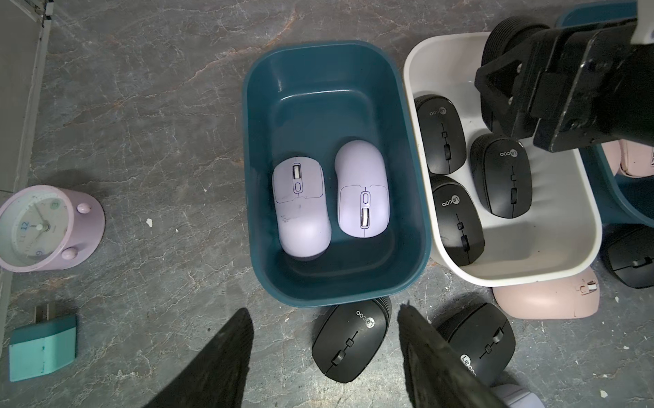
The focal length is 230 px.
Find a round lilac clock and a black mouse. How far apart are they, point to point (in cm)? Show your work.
Round lilac clock: at (71, 225), depth ≈ 23.4 cm
Black mouse: at (355, 327), depth ≈ 22.6 cm
Gap across the image ≈ 30.4 cm
Depth gap = 23.4 − 22.6 = 0.8 cm
Straight-line distance = √(gap across the image² + depth gap²) = √(30.4² + 0.8²) = 30.4 cm
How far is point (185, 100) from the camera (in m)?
0.302
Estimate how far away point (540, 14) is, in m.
0.342
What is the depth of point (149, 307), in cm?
25.3
